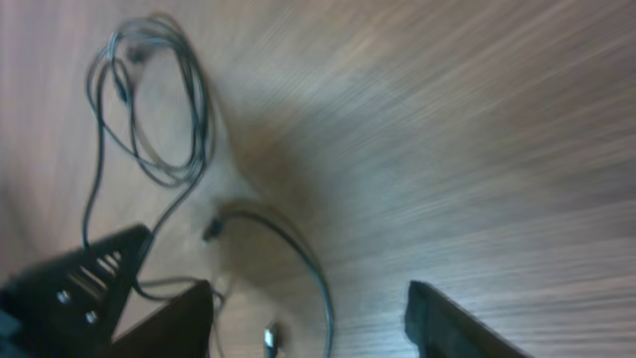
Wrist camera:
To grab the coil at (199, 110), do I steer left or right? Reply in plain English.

The coil at (199, 110) is positioned to the gripper's left.

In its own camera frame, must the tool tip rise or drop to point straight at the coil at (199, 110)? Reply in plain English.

From the wrist cam's viewpoint, getting the tool on the coil at (199, 110) means going up.

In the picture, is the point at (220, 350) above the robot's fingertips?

No.

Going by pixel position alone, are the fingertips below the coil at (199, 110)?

Yes.

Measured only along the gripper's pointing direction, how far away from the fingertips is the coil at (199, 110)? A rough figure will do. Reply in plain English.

The forward offset of the coil at (199, 110) from the gripper's fingertips along the approach axis is 16 cm.

